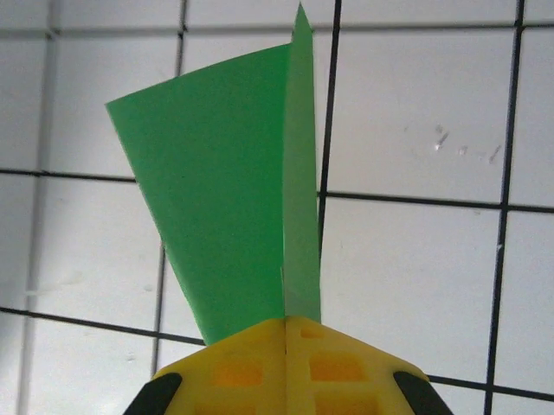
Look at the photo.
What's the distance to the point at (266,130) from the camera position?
0.124 metres

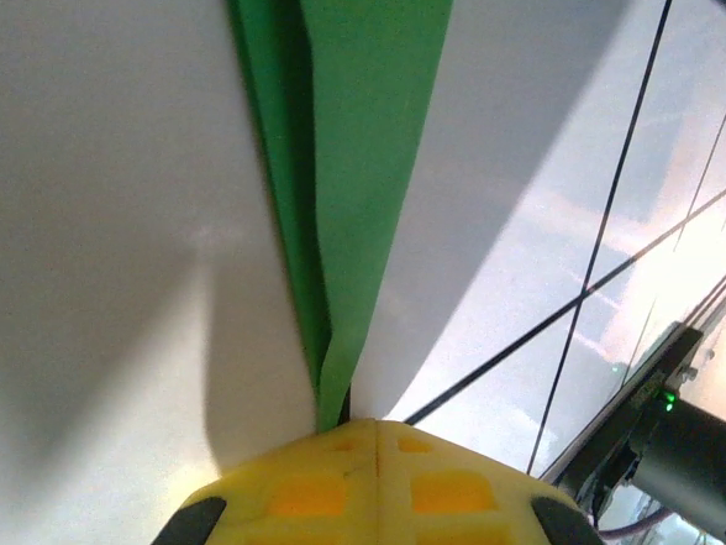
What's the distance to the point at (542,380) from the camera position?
0.162 metres

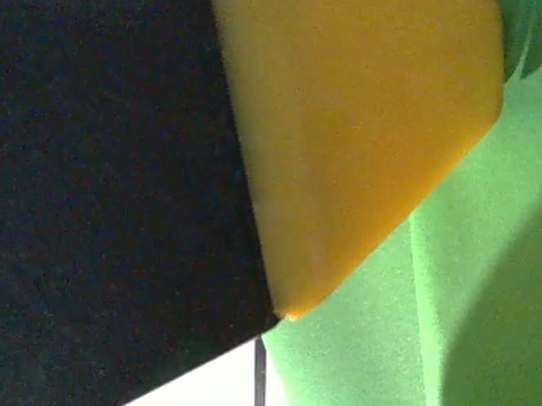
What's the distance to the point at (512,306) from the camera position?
0.078 metres

